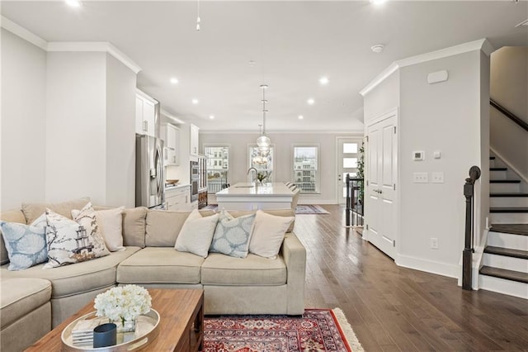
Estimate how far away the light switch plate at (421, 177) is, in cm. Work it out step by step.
Edges: (412, 177), (428, 177)
Real size ~ 20.6 cm
Size in the image = 428 - 412 = 16 px
Focal length ~ 310 px
Depth = focal length * real size / size in the image = 310 * 20.6 / 16 = 399.1 cm
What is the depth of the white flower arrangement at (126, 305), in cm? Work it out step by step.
Edges: (93, 307), (151, 300)
Real size ~ 29.1 cm
Size in the image = sqrt((151 - 93)**2 + (307 - 300)**2) = 58 px
Depth = focal length * real size / size in the image = 310 * 29.1 / 58 = 155.5 cm
